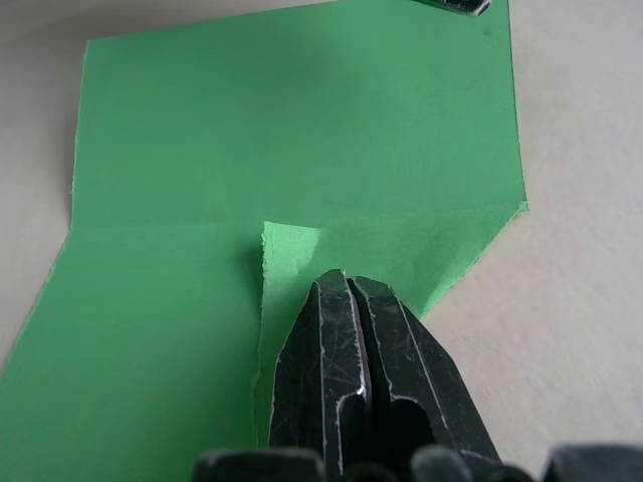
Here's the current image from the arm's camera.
- Does the camera see the green sheet at (302, 121) at a greater distance than pixel (450, 389)? Reply YES or NO.
- YES.
- For this image, determine the depth of pixel (160, 168). Answer in inches.
- 5.1 inches.
- Can you tell if pixel (90, 213) is closer to the camera than pixel (592, 221)? Reply YES or NO.
- NO.
- Give me the depth of pixel (42, 291). Answer in inches.
- 4.5 inches.
- How far back from the lens is pixel (94, 221), in inches?
- 5.0 inches.
